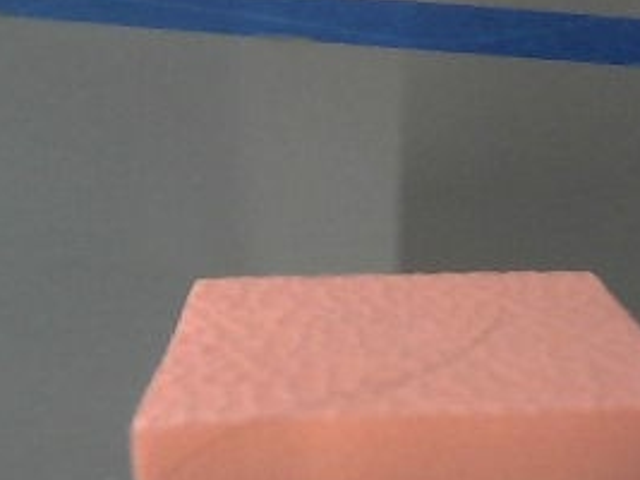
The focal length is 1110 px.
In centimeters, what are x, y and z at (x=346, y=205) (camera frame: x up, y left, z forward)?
(0.7, -0.6, 23.4)

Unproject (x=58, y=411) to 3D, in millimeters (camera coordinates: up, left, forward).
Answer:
(-37, 56, 241)

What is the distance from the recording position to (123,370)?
0.240 m

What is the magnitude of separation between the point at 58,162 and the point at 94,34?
0.028 meters

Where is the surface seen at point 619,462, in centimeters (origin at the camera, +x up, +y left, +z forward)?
(-2.2, -3.0, 11.2)

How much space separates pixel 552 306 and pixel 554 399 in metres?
0.034

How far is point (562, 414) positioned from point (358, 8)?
136 mm

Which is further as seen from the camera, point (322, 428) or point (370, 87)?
point (370, 87)

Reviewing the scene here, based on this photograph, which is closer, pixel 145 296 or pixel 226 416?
pixel 226 416

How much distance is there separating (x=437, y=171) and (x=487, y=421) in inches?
4.95

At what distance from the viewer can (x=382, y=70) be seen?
0.758ft

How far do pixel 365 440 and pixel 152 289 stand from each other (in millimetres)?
132

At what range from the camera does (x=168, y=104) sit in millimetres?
233

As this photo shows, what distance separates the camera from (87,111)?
23.4 centimetres

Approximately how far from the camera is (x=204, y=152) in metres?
0.234

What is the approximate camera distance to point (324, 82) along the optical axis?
9.12 inches

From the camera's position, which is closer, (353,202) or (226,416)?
(226,416)

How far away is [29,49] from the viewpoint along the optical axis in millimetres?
233

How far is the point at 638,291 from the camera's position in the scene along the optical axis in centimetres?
23.4

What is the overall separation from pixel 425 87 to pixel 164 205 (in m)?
0.060

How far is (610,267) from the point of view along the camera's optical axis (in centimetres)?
23.3
